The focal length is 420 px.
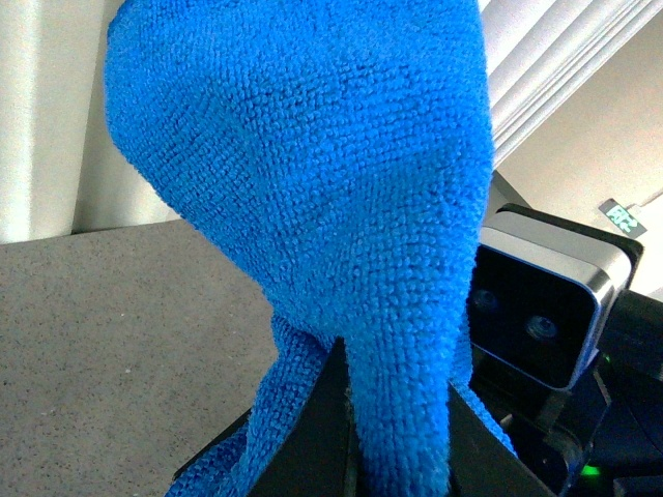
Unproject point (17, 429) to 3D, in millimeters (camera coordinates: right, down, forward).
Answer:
(-264, 147, 345)

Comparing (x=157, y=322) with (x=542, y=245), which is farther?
(x=157, y=322)

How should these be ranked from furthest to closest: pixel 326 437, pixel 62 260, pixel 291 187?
pixel 62 260 → pixel 291 187 → pixel 326 437

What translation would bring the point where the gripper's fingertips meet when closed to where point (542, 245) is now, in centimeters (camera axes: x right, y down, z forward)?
(5.5, -2.4, 2.2)

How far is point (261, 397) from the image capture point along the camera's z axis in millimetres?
96

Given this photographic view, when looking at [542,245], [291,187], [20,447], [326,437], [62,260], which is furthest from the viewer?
[62,260]

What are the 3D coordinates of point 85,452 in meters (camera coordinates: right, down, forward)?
(-0.214, 0.173, 0.357)

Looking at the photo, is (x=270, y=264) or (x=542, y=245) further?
(x=542, y=245)

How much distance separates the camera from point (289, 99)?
0.089m

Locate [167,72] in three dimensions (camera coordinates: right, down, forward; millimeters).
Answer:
(-39, -44, 99)

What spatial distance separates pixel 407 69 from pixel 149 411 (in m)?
0.422

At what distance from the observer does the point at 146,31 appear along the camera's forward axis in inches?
4.02

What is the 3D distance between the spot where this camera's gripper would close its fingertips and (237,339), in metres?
0.438

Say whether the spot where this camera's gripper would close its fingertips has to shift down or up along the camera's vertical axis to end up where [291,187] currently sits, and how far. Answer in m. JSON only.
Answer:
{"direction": "up", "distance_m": 0.036}

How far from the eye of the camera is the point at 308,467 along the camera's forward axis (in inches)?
2.27

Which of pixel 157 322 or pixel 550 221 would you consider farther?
pixel 157 322

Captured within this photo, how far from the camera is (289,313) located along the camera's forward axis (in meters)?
0.098

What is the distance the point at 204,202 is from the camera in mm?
100

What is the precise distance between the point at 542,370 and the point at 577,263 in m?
0.035

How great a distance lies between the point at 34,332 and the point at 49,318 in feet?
0.066

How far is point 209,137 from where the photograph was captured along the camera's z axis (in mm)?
96

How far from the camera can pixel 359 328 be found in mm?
72

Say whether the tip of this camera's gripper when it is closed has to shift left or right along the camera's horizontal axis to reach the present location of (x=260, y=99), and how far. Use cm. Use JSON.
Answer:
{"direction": "left", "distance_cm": 2.4}

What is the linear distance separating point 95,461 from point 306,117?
395 millimetres

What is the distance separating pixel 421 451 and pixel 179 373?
0.435 meters

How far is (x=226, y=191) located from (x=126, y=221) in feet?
1.698

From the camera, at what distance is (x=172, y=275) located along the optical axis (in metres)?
0.528
